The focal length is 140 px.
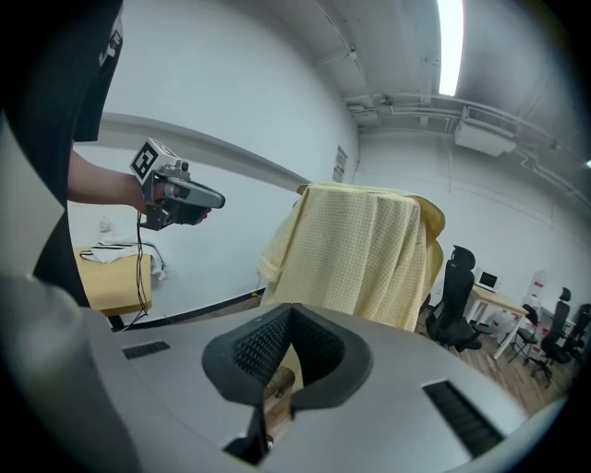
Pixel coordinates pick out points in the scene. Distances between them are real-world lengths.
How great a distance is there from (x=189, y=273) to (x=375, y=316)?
4.196 ft

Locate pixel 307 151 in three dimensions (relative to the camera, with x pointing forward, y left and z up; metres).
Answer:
(1.459, -0.148, 0.979)

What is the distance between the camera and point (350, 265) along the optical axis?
25.2 cm

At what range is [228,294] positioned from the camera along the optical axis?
4.370 ft

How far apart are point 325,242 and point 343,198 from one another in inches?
3.95

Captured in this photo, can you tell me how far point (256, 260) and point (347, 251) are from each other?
4.533ft

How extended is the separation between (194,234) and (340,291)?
111.6 centimetres

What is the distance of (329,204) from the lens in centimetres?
29.6

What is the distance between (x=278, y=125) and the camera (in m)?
1.076

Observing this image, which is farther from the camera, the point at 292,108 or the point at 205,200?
the point at 292,108

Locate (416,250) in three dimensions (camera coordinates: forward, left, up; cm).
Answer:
(22.7, -24.0, -2.7)

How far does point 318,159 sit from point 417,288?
1.791 metres

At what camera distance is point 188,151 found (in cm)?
74.7

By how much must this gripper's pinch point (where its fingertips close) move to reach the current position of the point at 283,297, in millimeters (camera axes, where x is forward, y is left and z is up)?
(257, 23, -110)

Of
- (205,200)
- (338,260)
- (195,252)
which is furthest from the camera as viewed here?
(195,252)

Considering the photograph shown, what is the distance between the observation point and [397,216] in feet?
0.737

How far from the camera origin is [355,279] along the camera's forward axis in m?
0.248

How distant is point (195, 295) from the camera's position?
1.051 meters

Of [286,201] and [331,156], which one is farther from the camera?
[331,156]

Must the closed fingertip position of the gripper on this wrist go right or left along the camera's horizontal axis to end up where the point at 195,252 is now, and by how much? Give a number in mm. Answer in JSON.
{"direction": "left", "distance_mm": 793}

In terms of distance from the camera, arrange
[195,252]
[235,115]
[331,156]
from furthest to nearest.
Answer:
[331,156] → [195,252] → [235,115]

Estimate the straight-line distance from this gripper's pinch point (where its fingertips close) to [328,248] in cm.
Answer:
20.3

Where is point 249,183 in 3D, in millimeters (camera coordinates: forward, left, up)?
(1198, 413, 492)

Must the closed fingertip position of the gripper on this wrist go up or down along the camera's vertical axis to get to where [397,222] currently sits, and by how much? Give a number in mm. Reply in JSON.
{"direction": "up", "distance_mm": 81}

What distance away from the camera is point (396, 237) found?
0.224 m

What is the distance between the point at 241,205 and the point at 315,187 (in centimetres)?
102.4

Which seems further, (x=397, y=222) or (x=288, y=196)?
(x=288, y=196)
